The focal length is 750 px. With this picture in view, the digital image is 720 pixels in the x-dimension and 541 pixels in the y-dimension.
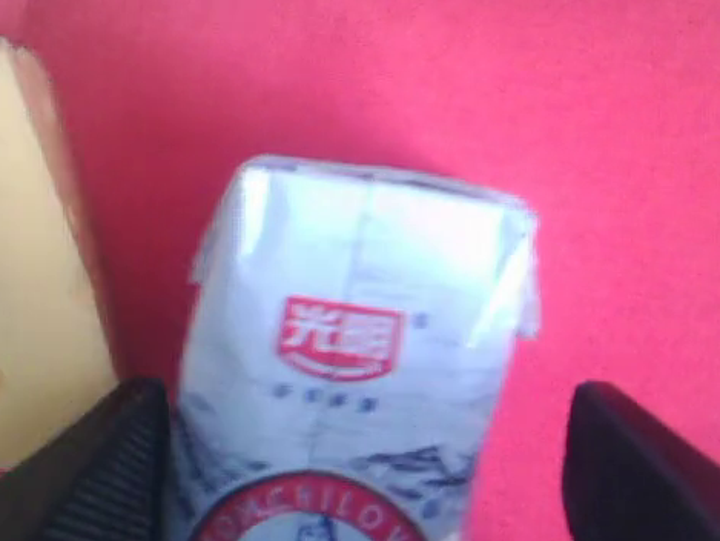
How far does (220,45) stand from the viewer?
13.6 centimetres

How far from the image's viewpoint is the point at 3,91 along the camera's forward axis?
0.403ft

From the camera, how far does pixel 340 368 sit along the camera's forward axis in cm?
10.3

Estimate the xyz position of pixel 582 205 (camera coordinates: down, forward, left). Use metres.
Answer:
(-0.012, 0.139, -0.041)

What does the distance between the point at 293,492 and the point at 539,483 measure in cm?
6.5

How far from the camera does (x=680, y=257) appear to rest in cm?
14.0

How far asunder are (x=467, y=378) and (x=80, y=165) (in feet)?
0.28

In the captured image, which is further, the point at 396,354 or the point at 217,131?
the point at 217,131

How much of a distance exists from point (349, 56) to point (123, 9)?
0.137 ft

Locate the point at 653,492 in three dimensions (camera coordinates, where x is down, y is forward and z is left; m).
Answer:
(0.026, 0.090, -0.034)

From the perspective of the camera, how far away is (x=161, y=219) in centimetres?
14.4

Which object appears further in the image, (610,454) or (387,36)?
(387,36)

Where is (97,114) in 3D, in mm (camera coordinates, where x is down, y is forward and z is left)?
(-29, 140, 49)

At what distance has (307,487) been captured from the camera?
0.341 feet

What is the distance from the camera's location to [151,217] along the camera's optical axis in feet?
0.47

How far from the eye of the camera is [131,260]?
0.15m

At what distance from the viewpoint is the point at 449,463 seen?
108mm

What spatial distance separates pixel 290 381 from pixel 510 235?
3.6cm

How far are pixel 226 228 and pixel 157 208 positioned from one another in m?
0.04

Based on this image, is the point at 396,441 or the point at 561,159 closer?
the point at 396,441

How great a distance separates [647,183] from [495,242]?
50 millimetres
